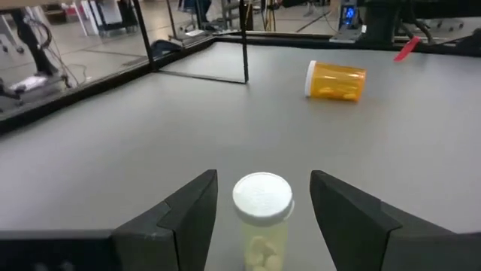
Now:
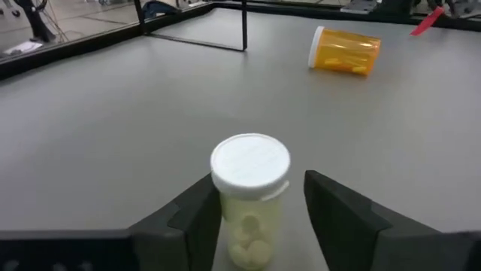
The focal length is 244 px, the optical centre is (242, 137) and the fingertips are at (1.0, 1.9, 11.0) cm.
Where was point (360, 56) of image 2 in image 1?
[349, 84]
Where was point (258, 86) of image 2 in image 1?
[261, 116]
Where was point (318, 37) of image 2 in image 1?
[311, 70]
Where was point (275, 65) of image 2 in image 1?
[275, 95]
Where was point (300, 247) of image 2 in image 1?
[310, 262]
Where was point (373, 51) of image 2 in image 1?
[360, 81]
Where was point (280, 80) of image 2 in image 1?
[281, 109]
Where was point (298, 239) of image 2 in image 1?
[307, 254]
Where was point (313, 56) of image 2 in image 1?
[308, 87]
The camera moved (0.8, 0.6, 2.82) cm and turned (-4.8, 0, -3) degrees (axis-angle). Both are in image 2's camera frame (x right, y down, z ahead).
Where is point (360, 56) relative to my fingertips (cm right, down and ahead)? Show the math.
In image 1: (349, 84)
Lens distortion: small, but the parallax is too slight for a reliable depth
Depth by eye ~ 26.0 cm
Right of the camera ~ 12.6 cm
Down from the camera ~ -8.8 cm
From the fingertips = (right, down, depth) - fingertips = (12.6, -8.8, 26.0) - (1.0, 1.9, 11.0) = (11.6, -10.7, 15.0) cm
Is that point where the fingertips would close? no
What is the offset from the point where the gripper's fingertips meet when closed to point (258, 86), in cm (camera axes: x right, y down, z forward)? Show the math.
In image 1: (261, 116)
Lens distortion: small
Without the rotation = (261, 116) rotated by (4.8, 0, 3) degrees = (263, 96)
Parallax in y = 96 - 86 = 10 px
Pixels from centre = 96 - 137 = -41 px
Depth = (focal length * move down - pixels from centre * move ahead) / parallax = (244 * 0.6 - (-41) * 2.82) / 10 = (146.4 - (-115.62)) / 10 = 262.02 / 10 = 26.2 cm
Right of the camera = (x - centre x) * depth / focal length = (258 - 242) * 26.2 / 244 = 1.7 cm
Down from the camera = (y - centre y) * depth / focal length = (86 - 137) * 26.2 / 244 = -5.5 cm
From the fingertips = (right, down, depth) - fingertips = (1.7, -5.5, 26.2) - (1.0, 1.9, 11.0) = (0.7, -7.4, 15.2) cm
Is that point where the fingertips would close? no
